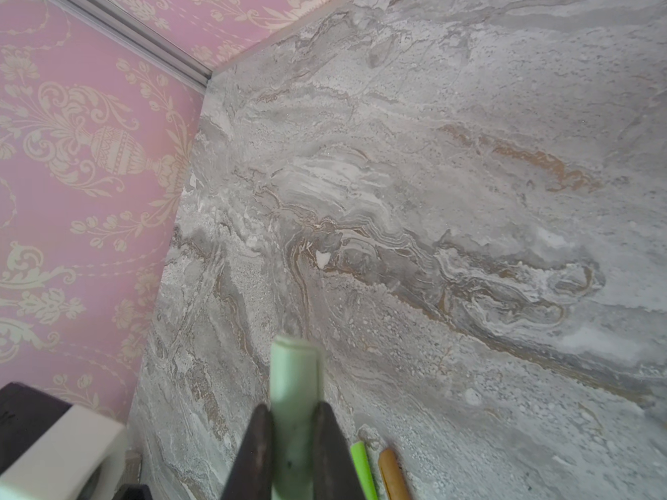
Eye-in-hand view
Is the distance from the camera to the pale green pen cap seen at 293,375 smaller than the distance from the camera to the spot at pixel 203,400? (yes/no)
Yes.
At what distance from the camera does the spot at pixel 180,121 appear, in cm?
67.1cm.
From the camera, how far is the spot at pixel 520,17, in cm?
29.0cm.
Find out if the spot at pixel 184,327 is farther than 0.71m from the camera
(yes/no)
No.
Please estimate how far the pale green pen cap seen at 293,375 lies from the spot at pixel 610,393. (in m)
0.217m.
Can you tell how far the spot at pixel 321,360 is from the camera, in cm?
9.0cm.
